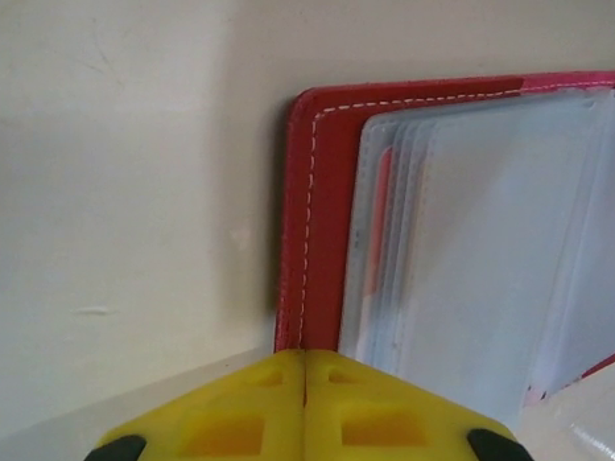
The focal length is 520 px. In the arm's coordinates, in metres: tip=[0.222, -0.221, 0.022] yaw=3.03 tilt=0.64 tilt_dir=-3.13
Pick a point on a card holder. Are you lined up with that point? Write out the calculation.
Card holder: pixel (321, 212)
Where the gripper would land if lowered vertically: (281, 354)
Error right in the picture ≈ 0.005 m
Error up in the picture ≈ 0.031 m
Picture right, in the arm's axes = (cos(yaw), sin(yaw)) = (cos(3.03), sin(3.03)) = (-0.994, 0.111)
Picture up, in the arm's axes = (-sin(yaw), cos(yaw)) = (-0.111, -0.994)
Move = error right × picture right + error up × picture up = 0.005 × (-0.994, 0.111) + 0.031 × (-0.111, -0.994) = (-0.008, -0.030) m
Target = tip + move = (0.222, -0.221) + (-0.008, -0.030) = (0.214, -0.251) m
Length of the move = √((-0.008)² + (-0.030)²) = 0.031 m
Lined up (within 0.02 m)? 0.031 ≥ 0.02, so no
